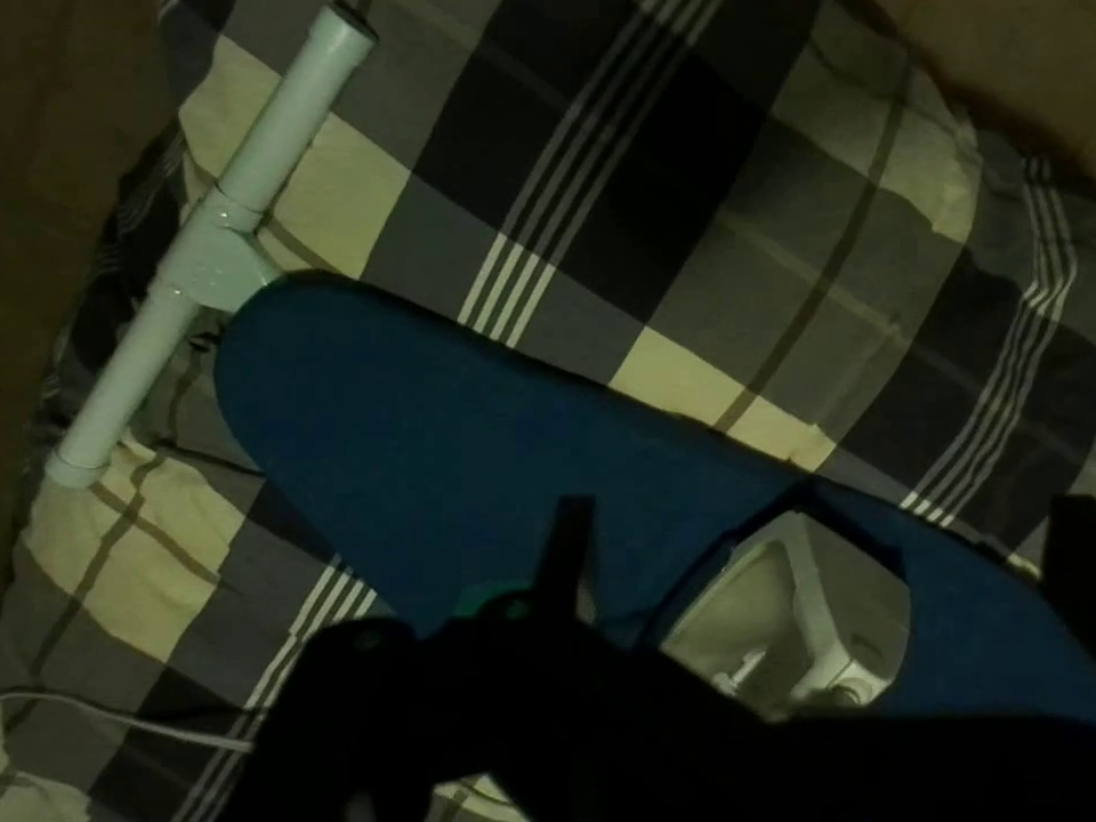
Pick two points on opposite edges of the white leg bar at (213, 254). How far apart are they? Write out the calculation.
Real size ≈ 5.8 cm
Opposite edges: (179, 232), (261, 285)
Size in the image = sqrt((261 - 179)^2 + (285 - 232)^2) = 98 px
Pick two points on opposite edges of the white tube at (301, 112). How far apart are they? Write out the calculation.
Real size ≈ 3.1 cm
Opposite edges: (273, 94), (320, 125)
Size in the image = sqrt((320 - 273)^2 + (125 - 94)^2) = 56 px
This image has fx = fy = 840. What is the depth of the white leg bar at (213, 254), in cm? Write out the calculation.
Depth = focal length * real size / size in the image = 840 * 5.8 / 98 = 49.7 cm
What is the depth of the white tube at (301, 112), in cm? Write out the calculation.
Depth = focal length * real size / size in the image = 840 * 3.1 / 56 = 46.5 cm
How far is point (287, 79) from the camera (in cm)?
48.3
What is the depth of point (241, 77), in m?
0.508
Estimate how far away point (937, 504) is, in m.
0.533
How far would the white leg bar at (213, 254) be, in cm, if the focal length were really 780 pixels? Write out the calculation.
Depth = focal length * real size / size in the image = 780 * 5.8 / 98 = 46.2 cm
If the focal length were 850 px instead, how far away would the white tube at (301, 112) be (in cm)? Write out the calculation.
Depth = focal length * real size / size in the image = 850 * 3.1 / 56 = 47.1 cm
